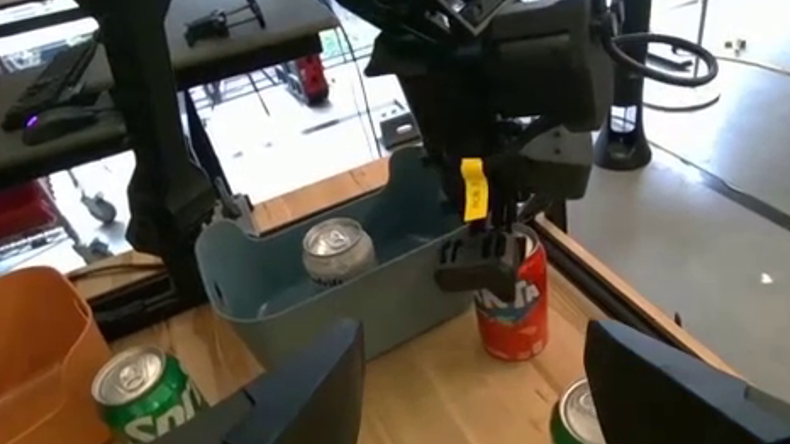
How far ahead of the fingertips is the red can at <512, 322>, measured along the gripper's pointing direction (cm)? Leave out the unit.
Answer:
33.4
how far forward must the claw go to be level with the silver soda can at <339, 248>
(Unit: cm) Leave out the unit.
Answer:
37.7
Compared with the jaws, is the silver soda can at <339, 248> on the left or the right?
Answer:
left
Measure the sideways offset of the red can at <512, 322> from the jaws. (Unit: cm) Leave out the unit. Count right as positive.
Answer:
+6.0
